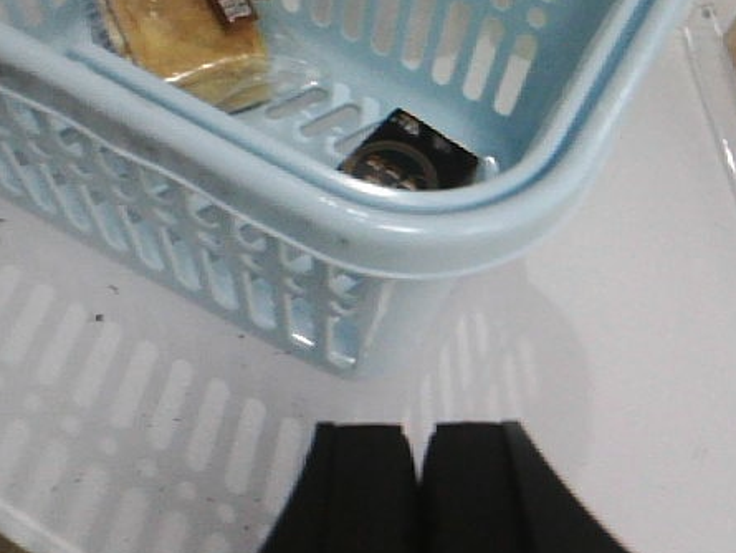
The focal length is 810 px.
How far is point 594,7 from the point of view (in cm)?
34.6

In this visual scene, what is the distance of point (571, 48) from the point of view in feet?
1.201

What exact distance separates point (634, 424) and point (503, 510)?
31.3 centimetres

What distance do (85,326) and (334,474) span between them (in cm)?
31.0

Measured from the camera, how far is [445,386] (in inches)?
15.13

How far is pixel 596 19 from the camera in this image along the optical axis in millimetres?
344

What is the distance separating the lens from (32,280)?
393 mm

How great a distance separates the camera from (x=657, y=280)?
423 millimetres

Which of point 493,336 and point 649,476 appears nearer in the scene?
point 649,476

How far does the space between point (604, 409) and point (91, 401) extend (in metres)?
0.235

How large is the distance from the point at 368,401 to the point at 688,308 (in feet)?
0.575

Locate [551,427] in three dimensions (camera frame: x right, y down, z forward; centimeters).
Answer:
(8.6, 7.1, 37.9)

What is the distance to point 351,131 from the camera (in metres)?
0.446

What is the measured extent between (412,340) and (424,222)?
0.442 ft

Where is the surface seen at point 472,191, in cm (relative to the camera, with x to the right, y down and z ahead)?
(2.7, -2.2, 21.1)

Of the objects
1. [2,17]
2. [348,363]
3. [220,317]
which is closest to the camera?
[348,363]

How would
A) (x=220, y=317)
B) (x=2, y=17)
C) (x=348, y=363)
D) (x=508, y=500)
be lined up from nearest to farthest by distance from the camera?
1. (x=508, y=500)
2. (x=348, y=363)
3. (x=220, y=317)
4. (x=2, y=17)

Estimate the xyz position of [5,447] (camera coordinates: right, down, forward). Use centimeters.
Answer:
(-15.2, 7.2, 35.5)

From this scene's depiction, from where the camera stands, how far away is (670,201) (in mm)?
449

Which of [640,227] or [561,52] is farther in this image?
[640,227]

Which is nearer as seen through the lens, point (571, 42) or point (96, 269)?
point (571, 42)

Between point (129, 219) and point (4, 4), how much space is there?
5.99 inches

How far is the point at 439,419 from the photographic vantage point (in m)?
0.376
